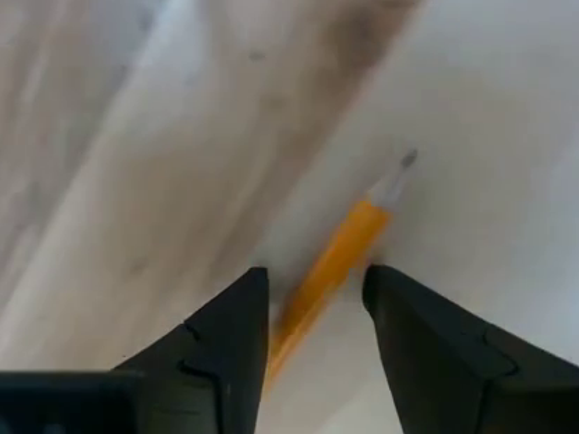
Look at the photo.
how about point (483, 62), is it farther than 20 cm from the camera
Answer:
no
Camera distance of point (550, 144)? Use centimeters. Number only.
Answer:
9.1
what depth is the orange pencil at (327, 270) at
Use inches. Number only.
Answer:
3.8
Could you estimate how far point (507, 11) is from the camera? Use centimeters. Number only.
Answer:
8.3
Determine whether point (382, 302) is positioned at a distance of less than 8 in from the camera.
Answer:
yes
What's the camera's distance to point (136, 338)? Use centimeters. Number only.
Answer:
10.4
